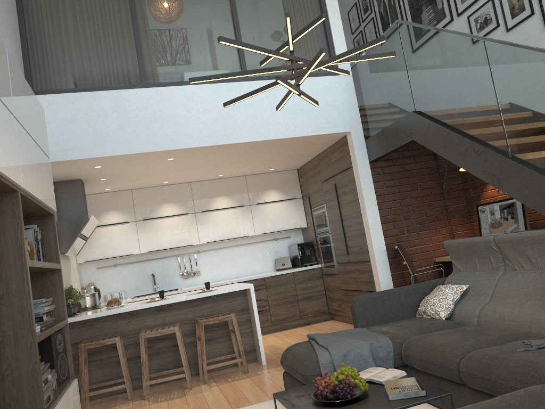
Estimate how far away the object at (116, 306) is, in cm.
501.8
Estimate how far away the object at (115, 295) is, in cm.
686.2
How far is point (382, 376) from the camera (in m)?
2.667
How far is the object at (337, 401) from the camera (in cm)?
245.0
